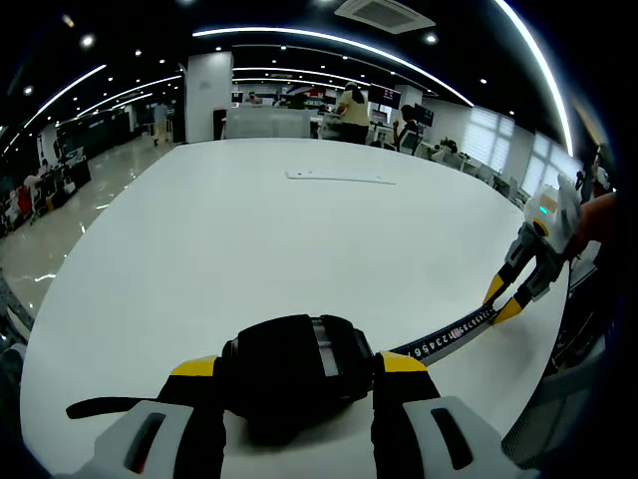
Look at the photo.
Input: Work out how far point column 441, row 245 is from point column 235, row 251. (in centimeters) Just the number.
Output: 32.7
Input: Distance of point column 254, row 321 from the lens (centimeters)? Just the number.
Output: 18.1
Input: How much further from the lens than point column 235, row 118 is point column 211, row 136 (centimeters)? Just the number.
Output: 370.5
